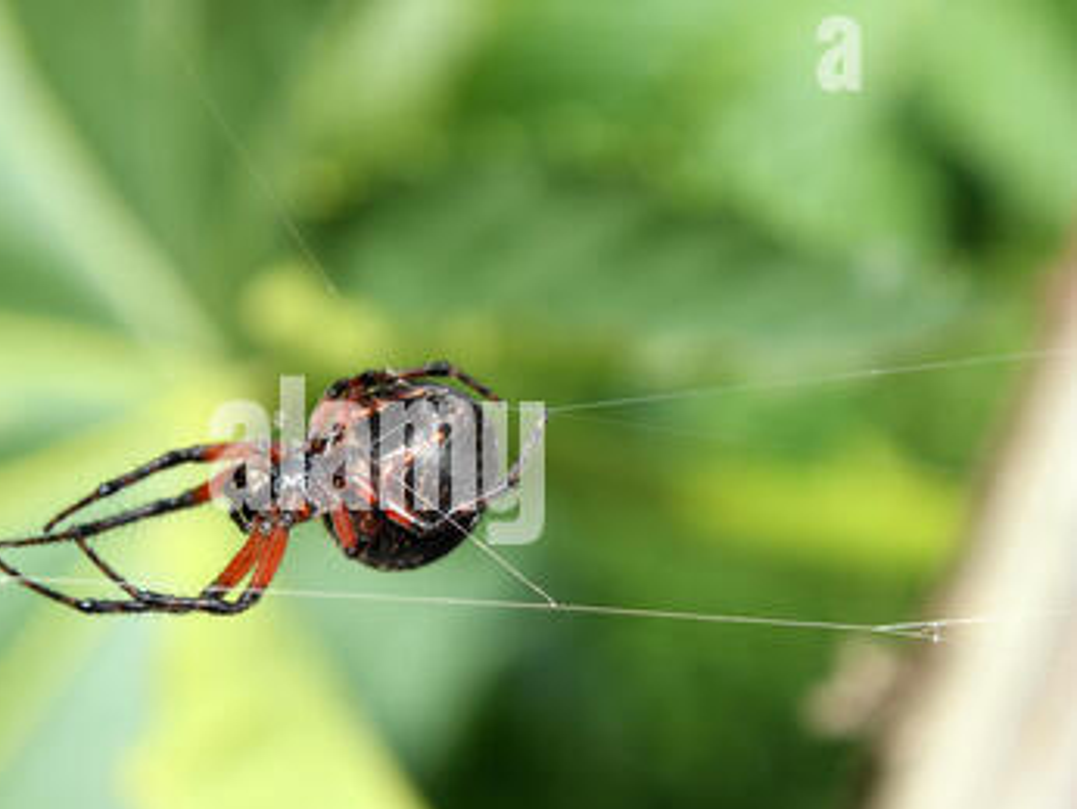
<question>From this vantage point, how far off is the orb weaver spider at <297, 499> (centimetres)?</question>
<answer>12.2 cm</answer>
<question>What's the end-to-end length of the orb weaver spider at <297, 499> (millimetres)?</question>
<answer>27 mm</answer>
